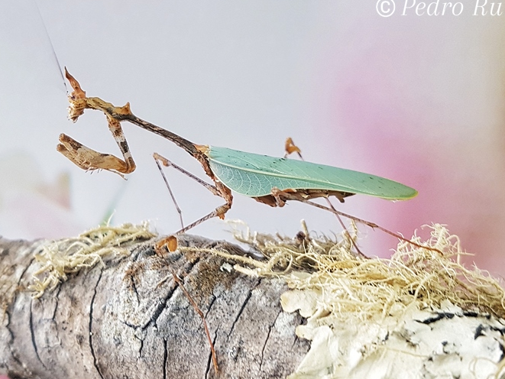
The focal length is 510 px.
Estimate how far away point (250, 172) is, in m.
0.09
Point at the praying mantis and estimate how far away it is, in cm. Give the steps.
Pixel: (231, 169)
Endpoints: (60, 135), (433, 248)
Size in the image = √((433 − 60)² + (248 − 135)²) = 390 px
Real size ≈ 6.8 cm
Depth = focal length × real size / size in the image = 510 × 6.8 / 390 = 8.9 cm
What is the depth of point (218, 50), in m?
0.13
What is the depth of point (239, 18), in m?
0.13
